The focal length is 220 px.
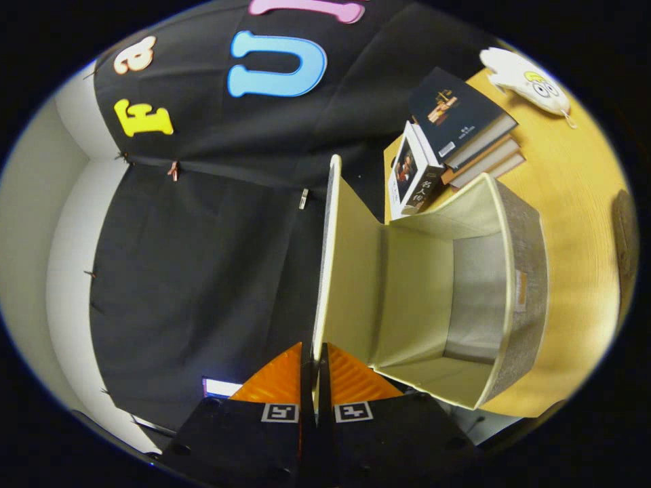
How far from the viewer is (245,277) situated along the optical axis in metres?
0.909

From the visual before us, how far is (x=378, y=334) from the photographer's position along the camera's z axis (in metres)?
0.254

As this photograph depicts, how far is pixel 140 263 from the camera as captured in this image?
0.775 m

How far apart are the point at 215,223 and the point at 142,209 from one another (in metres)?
0.447

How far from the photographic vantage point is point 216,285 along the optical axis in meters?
0.864

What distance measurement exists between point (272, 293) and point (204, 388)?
1.872ft

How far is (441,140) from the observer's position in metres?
0.312

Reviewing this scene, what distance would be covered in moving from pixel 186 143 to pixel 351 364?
3.594 feet

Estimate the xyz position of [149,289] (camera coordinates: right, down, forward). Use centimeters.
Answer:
(-80.0, 22.7, 76.2)

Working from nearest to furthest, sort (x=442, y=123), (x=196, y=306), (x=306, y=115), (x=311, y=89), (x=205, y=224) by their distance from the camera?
(x=442, y=123), (x=311, y=89), (x=306, y=115), (x=196, y=306), (x=205, y=224)

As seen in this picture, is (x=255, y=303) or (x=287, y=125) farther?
(x=255, y=303)

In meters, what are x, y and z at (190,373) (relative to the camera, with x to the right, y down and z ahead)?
(-0.606, 0.672, 0.702)

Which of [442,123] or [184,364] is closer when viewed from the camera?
[442,123]

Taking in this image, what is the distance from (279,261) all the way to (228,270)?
23.5 centimetres

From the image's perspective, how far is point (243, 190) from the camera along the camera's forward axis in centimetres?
100.9

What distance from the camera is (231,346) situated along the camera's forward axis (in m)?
0.804

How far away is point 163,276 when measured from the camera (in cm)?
80.0
